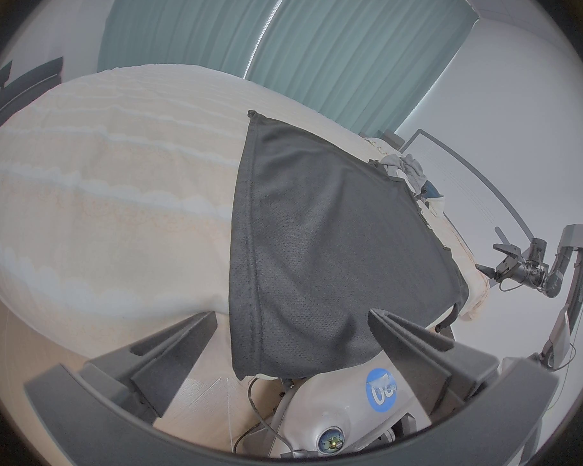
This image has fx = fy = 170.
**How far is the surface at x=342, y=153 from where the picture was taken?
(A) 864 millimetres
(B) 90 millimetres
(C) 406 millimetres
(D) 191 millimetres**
C

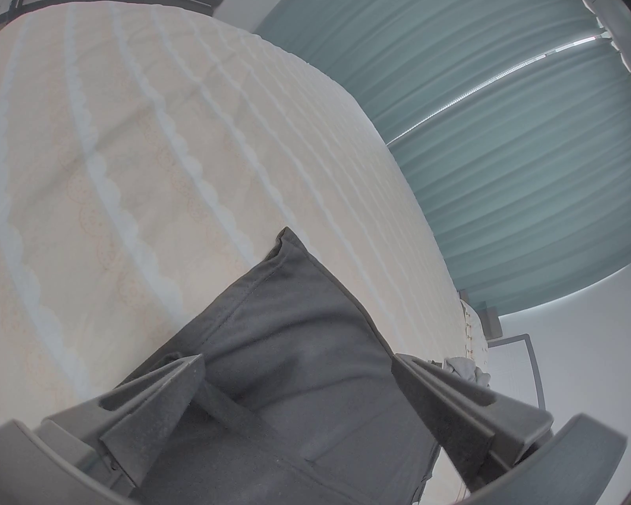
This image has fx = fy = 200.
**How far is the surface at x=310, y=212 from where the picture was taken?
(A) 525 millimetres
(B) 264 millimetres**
B

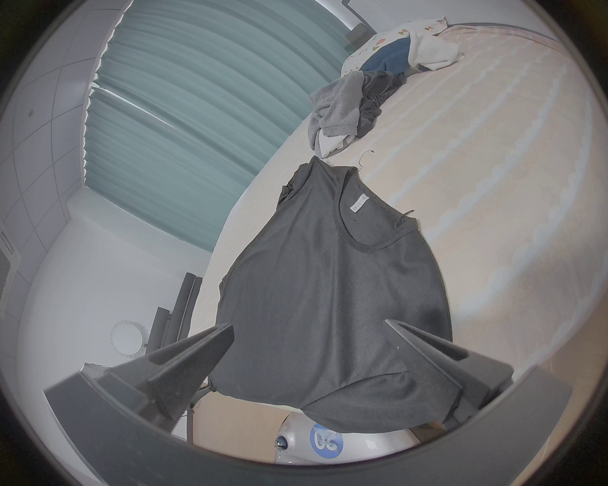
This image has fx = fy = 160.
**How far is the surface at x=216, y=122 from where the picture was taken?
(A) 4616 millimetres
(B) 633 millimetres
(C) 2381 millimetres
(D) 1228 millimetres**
D

